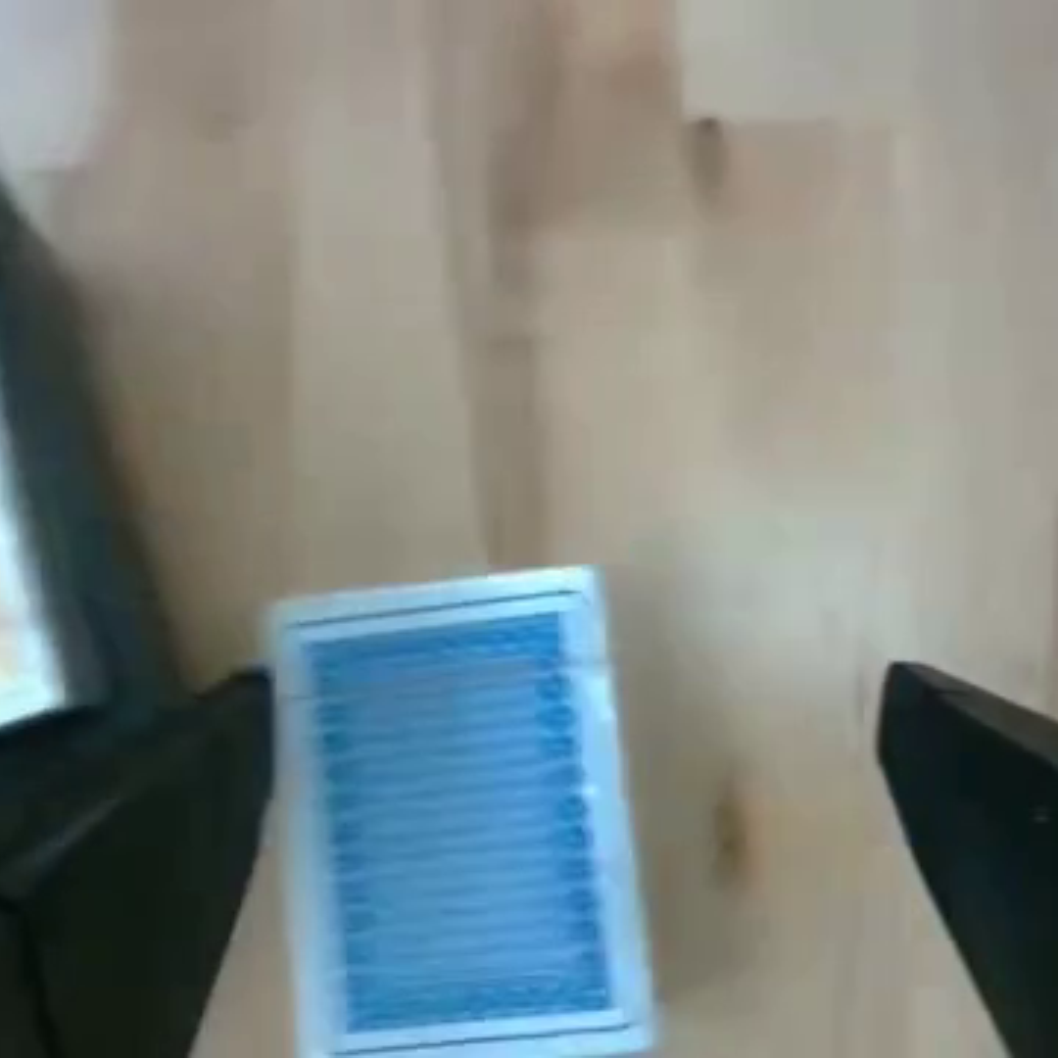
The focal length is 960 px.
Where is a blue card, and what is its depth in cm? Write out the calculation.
Pixel: (465, 809)
Endpoints: (283, 836), (626, 808)
Apparent span = sqrt((626 - 283)**2 + (836 - 808)**2) = 344 px
Real span ~ 6.5 cm
Distance from the camera = focal length * real span / apparent span = 960 * 6.5 / 344 = 18.1 cm
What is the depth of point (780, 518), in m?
0.198
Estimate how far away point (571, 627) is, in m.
0.180
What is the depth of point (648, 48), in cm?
21.0
